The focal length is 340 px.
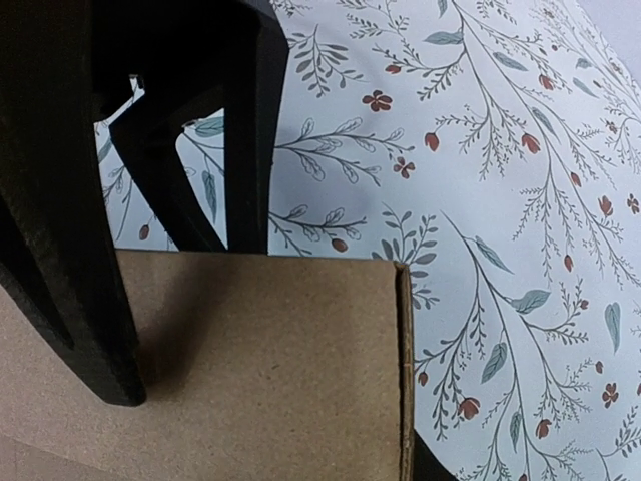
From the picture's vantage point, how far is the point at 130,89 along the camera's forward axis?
91 millimetres

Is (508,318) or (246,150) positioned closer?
(246,150)

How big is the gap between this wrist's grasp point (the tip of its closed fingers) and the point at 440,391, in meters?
0.078

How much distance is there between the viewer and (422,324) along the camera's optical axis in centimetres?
15.4

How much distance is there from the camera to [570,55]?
0.226 meters

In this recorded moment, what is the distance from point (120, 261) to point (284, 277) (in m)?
0.037

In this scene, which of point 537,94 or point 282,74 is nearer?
point 282,74

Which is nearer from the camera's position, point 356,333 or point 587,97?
point 356,333

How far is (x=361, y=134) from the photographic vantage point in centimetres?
18.1

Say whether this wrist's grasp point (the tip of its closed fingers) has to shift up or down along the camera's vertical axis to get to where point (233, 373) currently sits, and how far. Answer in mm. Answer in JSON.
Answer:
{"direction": "up", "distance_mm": 27}

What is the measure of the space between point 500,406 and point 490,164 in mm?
135

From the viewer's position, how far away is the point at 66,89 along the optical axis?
3.2cm

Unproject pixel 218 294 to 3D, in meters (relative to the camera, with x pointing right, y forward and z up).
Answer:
(-0.021, 0.066, -0.011)

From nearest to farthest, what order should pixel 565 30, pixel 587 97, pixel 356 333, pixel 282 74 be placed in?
1. pixel 356 333
2. pixel 282 74
3. pixel 587 97
4. pixel 565 30

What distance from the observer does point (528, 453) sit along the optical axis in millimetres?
136

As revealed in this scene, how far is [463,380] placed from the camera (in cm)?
14.7

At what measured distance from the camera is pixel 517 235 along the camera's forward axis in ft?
0.558

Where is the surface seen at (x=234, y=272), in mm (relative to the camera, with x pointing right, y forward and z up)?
(-18, 67, -7)

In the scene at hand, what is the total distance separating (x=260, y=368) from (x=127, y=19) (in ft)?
0.263

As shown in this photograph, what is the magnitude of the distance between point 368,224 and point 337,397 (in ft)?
0.378

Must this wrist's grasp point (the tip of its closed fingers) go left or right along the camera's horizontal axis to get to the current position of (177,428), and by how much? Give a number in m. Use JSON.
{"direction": "left", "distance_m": 0.029}

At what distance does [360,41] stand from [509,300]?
0.185 meters

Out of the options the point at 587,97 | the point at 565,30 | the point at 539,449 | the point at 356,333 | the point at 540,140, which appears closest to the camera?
the point at 356,333

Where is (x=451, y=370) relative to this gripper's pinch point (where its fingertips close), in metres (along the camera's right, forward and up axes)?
(0.061, 0.055, -0.011)

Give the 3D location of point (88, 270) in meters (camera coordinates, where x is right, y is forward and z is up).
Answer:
(-0.033, 0.041, -0.004)

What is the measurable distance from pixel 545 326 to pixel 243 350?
169mm

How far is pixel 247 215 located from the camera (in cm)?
8.7
